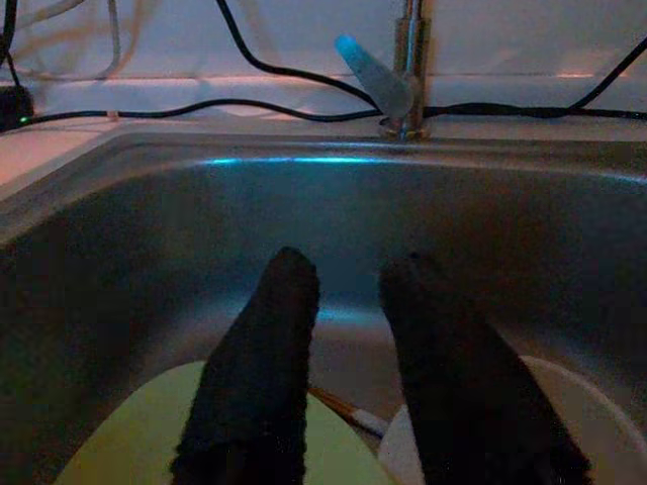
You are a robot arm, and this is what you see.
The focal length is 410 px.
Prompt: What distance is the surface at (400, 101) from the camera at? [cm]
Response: It's roughly 29.1 cm from the lens.

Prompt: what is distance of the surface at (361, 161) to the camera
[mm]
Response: Roughly 308 mm from the viewpoint.

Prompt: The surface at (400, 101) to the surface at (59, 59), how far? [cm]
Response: About 36.3 cm.

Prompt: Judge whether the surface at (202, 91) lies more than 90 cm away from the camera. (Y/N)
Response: N

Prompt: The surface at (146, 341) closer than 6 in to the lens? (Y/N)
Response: N

